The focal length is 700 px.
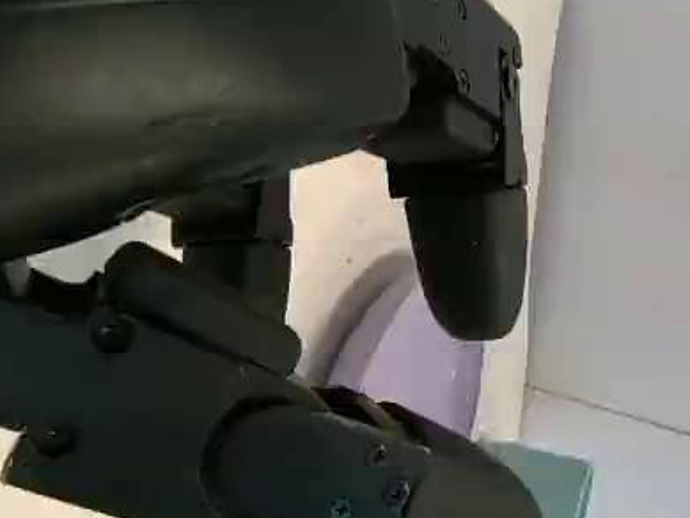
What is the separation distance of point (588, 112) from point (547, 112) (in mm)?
36

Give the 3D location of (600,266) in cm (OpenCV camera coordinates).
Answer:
(23.1, 0.7, 61.5)

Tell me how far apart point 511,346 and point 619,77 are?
0.836 ft

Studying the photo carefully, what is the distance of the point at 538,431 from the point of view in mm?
717

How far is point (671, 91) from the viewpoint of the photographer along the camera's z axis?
532 millimetres

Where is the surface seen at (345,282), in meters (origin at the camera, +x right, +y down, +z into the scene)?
(0.001, 0.012, 0.334)

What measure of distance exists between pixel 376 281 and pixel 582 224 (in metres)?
0.318

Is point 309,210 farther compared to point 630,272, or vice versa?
point 630,272

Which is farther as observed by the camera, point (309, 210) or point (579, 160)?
point (579, 160)

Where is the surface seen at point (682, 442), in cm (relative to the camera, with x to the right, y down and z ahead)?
(31.7, 17.3, 61.9)

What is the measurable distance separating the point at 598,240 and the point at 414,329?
0.295 metres

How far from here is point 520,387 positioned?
2.292 feet

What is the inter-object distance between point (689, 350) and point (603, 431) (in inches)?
5.16

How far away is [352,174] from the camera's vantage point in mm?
321

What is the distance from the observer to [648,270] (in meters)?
0.589

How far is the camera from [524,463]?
55.6cm

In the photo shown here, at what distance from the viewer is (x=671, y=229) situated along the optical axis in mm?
564

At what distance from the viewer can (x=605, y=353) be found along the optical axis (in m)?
0.639

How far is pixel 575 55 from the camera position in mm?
569

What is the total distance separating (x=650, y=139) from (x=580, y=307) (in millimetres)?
170
